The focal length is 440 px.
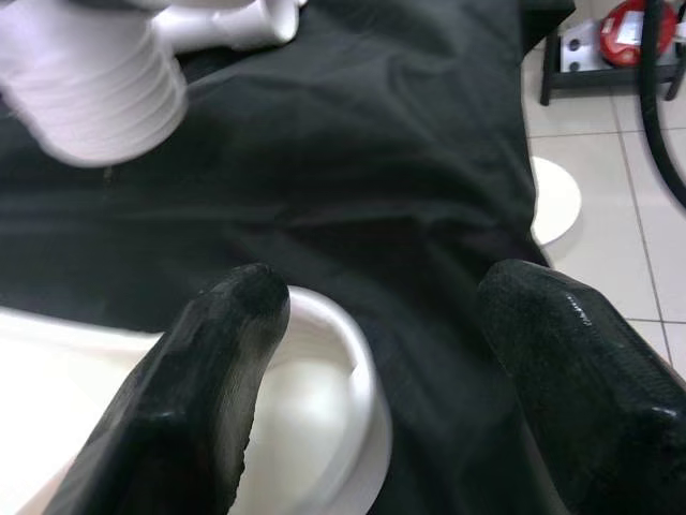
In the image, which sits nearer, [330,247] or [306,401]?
[306,401]

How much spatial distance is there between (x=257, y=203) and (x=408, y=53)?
0.14 metres

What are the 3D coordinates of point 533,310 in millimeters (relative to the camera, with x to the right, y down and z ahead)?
(33, 10, 78)

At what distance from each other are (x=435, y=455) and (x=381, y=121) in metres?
0.16

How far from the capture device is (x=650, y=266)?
0.86 metres

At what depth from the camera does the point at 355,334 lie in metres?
0.12

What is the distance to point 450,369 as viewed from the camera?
126 mm

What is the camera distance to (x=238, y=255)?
17.3 cm

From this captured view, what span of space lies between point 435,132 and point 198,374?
0.18m

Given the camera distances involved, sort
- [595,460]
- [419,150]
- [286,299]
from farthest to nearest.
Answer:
1. [419,150]
2. [286,299]
3. [595,460]

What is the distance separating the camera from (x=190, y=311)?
73 mm

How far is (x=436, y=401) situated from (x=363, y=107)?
16.1 centimetres

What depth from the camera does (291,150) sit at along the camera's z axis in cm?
21.4

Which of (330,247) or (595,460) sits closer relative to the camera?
(595,460)

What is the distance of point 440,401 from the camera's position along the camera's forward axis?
12.0cm

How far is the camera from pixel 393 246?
16.1 centimetres

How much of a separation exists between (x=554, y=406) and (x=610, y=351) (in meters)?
0.01

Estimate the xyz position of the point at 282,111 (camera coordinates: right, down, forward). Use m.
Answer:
(-0.037, -0.077, 0.234)

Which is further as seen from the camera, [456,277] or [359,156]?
[359,156]

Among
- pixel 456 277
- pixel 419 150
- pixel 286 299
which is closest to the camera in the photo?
pixel 286 299

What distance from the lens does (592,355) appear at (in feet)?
0.21

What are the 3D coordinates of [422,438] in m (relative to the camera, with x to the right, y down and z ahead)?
(0.019, 0.050, 0.115)

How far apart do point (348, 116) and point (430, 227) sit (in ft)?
0.30
